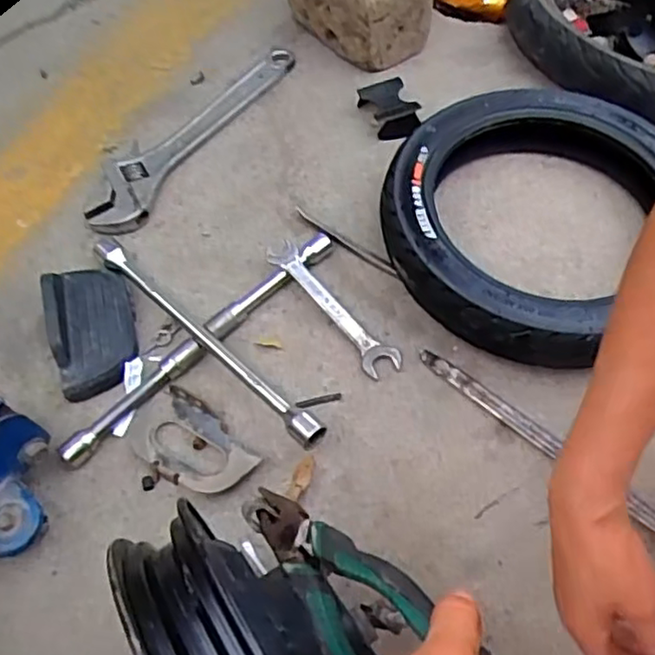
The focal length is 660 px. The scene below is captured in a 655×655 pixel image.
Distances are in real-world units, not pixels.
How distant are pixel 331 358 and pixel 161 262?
0.738 ft

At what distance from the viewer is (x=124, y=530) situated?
60.2 centimetres

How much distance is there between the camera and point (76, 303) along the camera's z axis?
682 millimetres

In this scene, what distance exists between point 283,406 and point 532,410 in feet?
0.78

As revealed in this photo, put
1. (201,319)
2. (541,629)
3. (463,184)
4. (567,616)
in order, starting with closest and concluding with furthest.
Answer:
1. (567,616)
2. (541,629)
3. (201,319)
4. (463,184)

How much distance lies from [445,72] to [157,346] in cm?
50.8

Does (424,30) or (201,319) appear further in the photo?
(424,30)

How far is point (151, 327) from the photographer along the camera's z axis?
69.7 centimetres

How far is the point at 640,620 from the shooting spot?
0.39 metres

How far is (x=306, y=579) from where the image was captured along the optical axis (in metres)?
0.38

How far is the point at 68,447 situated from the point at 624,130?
680 millimetres

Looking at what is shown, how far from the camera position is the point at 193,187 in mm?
779

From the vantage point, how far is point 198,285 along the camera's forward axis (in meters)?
0.72

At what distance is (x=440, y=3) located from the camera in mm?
919

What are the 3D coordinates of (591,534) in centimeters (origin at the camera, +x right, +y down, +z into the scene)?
(15.4, 12.1, 38.8)

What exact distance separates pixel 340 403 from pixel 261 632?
31.6cm

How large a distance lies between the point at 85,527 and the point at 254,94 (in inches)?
21.38

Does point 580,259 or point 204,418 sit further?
point 580,259

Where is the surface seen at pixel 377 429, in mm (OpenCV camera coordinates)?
(48, 98, 640)

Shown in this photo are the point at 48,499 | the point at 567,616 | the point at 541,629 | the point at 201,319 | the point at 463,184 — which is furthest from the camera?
the point at 463,184

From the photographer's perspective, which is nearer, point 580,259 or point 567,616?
point 567,616

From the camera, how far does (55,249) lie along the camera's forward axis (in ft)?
2.44

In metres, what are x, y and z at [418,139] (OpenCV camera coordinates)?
(0.100, -0.207, 0.728)
